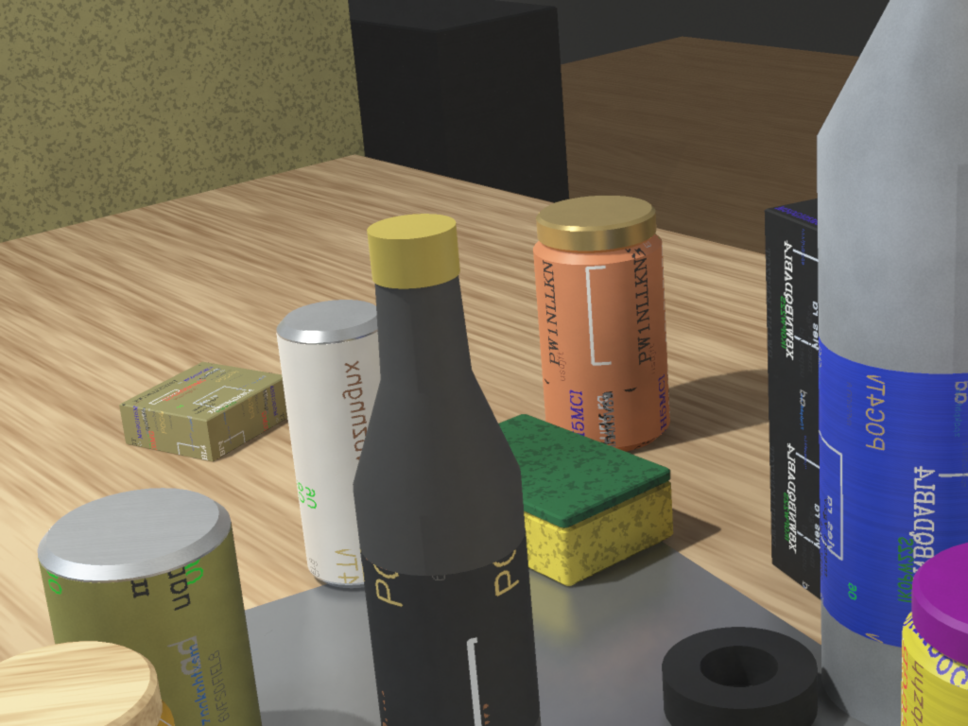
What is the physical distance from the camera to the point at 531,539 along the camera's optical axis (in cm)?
78.9

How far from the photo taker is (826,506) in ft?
2.11

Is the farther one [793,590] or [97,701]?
[793,590]

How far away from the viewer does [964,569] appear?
53.8 cm

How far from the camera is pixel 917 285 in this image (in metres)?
0.58

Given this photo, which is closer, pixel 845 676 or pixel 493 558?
pixel 493 558

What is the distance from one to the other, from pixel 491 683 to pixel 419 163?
265.9 cm

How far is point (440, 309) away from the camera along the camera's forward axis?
542 mm

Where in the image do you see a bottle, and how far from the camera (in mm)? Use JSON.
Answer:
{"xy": [440, 505], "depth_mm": 550}

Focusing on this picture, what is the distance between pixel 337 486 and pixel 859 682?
0.857 ft

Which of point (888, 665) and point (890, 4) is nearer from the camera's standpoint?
point (890, 4)

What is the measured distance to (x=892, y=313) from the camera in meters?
0.58

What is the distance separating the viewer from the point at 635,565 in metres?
0.79

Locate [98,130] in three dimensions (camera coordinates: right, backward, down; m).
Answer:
(-0.353, -1.490, -0.213)

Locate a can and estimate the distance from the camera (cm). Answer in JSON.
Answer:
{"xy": [329, 424], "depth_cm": 76.1}

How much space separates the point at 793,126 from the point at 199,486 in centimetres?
452.7

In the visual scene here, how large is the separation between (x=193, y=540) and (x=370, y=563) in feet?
0.26

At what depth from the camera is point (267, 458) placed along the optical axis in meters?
0.95

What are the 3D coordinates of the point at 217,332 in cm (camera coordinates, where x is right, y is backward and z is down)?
(-19.3, -117.7, -2.2)
